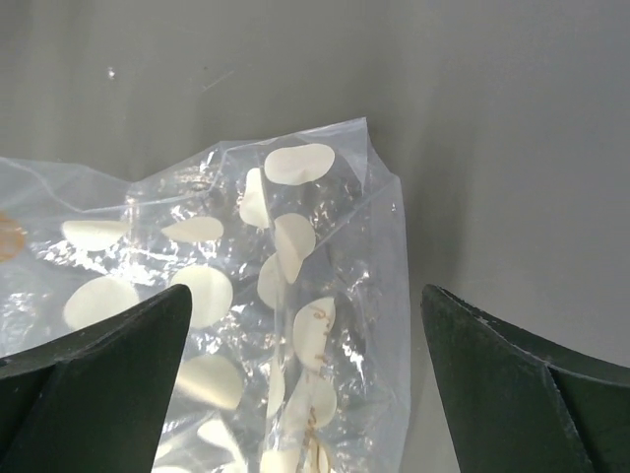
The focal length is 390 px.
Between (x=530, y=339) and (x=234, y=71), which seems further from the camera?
(x=234, y=71)

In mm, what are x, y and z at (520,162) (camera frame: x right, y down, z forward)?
(101, -38, 189)

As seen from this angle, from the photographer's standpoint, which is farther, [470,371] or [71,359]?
[470,371]

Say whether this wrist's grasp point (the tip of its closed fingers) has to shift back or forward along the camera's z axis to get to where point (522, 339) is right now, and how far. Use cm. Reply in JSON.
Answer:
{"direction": "back", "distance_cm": 5.7}

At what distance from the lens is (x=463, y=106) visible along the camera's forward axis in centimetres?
19.3

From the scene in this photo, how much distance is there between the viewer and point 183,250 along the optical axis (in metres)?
0.179

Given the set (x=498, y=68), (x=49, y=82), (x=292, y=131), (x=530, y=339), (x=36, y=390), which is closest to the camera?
(x=36, y=390)

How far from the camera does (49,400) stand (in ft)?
0.224

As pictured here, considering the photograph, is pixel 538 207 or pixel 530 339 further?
pixel 538 207

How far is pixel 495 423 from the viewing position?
0.298 feet

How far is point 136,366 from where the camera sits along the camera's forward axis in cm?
10.2

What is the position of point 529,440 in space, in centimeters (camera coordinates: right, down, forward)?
(4.3, 4.1, 7.7)

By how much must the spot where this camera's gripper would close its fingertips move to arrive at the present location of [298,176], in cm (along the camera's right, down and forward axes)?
(-0.3, -4.6, 1.2)

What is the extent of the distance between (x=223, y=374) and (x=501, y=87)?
186 mm

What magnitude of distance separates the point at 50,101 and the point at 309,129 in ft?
0.593

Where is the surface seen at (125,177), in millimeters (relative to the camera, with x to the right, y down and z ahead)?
(-121, -40, 246)

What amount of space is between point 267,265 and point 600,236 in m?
0.160

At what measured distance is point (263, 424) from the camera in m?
0.153

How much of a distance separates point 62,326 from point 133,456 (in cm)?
8.9

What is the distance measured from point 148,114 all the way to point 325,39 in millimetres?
117

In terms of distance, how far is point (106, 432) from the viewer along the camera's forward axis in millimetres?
88

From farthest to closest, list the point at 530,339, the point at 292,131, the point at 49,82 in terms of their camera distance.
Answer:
the point at 49,82, the point at 292,131, the point at 530,339

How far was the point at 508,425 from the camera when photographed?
0.085 meters

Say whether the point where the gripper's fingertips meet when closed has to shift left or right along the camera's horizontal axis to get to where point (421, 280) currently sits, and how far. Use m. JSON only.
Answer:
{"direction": "right", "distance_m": 0.061}

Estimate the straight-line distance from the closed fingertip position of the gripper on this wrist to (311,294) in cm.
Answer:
1.5

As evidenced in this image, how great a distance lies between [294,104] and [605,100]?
0.151 meters

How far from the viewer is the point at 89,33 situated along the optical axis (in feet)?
0.790
